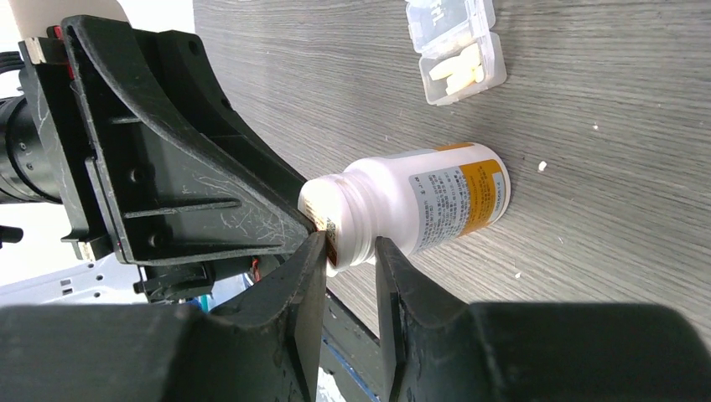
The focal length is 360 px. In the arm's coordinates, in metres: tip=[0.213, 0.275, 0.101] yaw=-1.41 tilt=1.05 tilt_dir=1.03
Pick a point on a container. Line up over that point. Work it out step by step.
Container: pixel (450, 24)
Spot straight below the gripper: (488, 203)
Offset right in the picture ≈ -0.015 m
Offset up in the picture ≈ 0.093 m
Picture right, in the arm's axes = (cos(yaw), sin(yaw)) = (cos(-1.41), sin(-1.41)) = (0.160, -0.987)
Picture up, in the arm's axes = (-sin(yaw), cos(yaw)) = (0.987, 0.160)
Move = offset right * picture right + offset up * picture up = -0.015 * (0.160, -0.987) + 0.093 * (0.987, 0.160) = (0.089, 0.030) m
Target = tip + move = (0.213, 0.275) + (0.089, 0.030) = (0.302, 0.305) m
Length of the move = sqrt(0.089^2 + 0.030^2) = 0.094 m
Lined up already (within 0.02 m)? 0.094 >= 0.02, so no
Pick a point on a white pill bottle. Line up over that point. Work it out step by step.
White pill bottle: pixel (418, 197)
Spot straight below the gripper: (488, 203)
Offset right in the picture ≈ 0.011 m (measured in the arm's xy plane; from this camera angle, the point appears left of the landing spot)
Offset up in the picture ≈ 0.018 m
Picture right, in the arm's axes = (cos(yaw), sin(yaw)) = (cos(-1.41), sin(-1.41)) = (0.160, -0.987)
Picture up, in the arm's axes = (-sin(yaw), cos(yaw)) = (0.987, 0.160)
Move = offset right * picture right + offset up * picture up = 0.011 * (0.160, -0.987) + 0.018 * (0.987, 0.160) = (0.020, -0.008) m
Target = tip + move = (0.213, 0.275) + (0.020, -0.008) = (0.233, 0.267) m
Length of the move = sqrt(0.020^2 + (-0.008)^2) = 0.022 m
Lined up already (within 0.02 m)? 0.022 >= 0.02, so no
